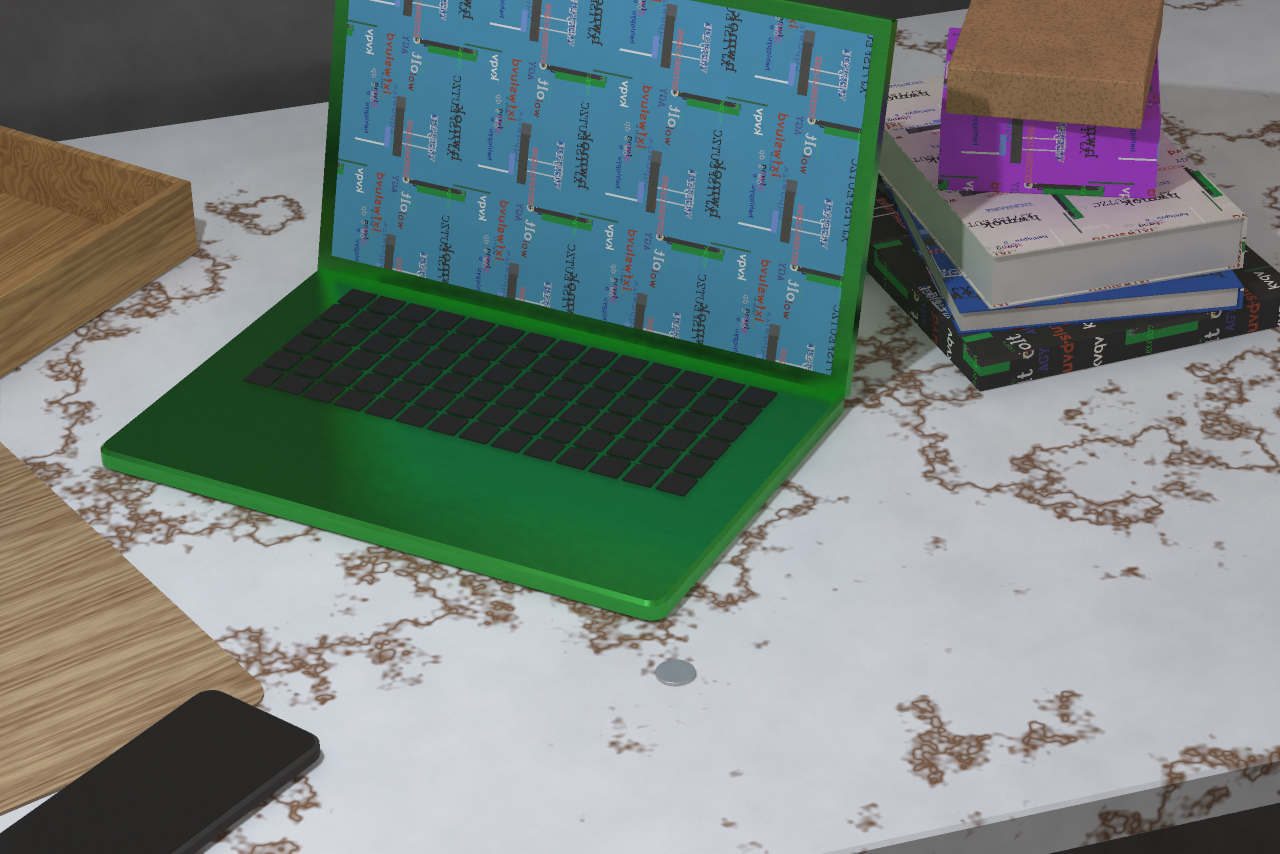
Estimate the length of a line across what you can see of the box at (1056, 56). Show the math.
Real size: about 10.7 cm
Opposite edges: (955, 48), (1153, 65)
Size in the image = sqrt((1153 - 955)^2 + (65 - 48)^2) = 199 px
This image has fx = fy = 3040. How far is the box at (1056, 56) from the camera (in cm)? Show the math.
Distance from the camera = focal length * real size / size in the image = 3040 * 10.7 / 199 = 163.5 cm
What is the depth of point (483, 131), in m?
1.663
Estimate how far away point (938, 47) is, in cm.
200.4
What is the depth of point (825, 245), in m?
1.588
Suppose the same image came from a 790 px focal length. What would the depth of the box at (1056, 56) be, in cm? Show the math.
Distance from the camera = focal length * real size / size in the image = 790 * 10.7 / 199 = 42.5 cm
